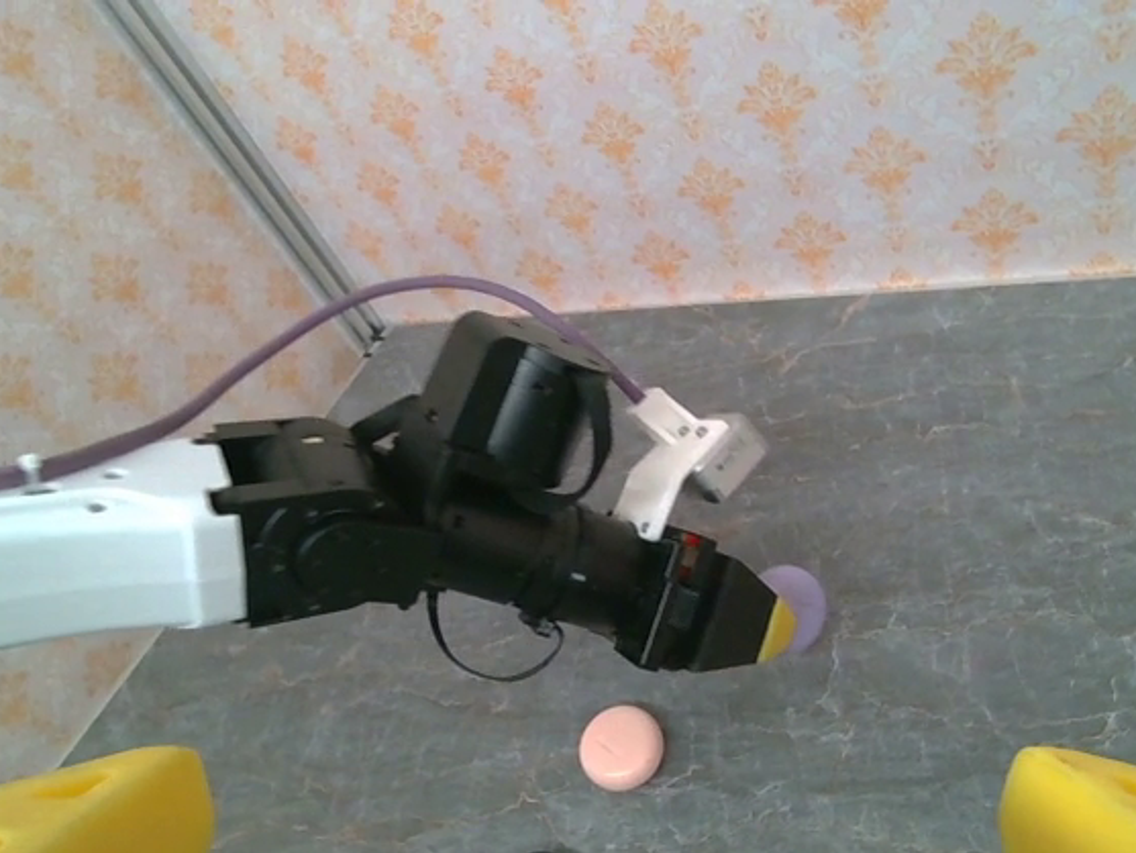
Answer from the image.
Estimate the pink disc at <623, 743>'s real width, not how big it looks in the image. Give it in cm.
5
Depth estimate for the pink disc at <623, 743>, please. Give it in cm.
45
